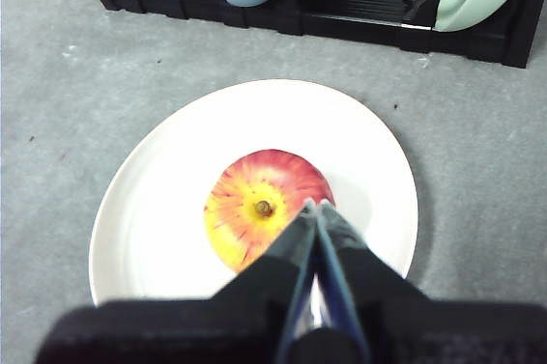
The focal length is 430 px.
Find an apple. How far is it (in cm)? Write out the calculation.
Position in the image: (259, 220)
Edges: (209, 238), (307, 162)
Span in the image = sqrt((307 - 209)**2 + (238 - 162)**2) = 124 px
Physical span ~ 6.2 cm
Distance = focal length * physical span / span in the image = 430 * 6.2 / 124 = 21.5 cm
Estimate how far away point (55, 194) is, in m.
0.33
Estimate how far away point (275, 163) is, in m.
0.23
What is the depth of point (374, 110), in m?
0.32
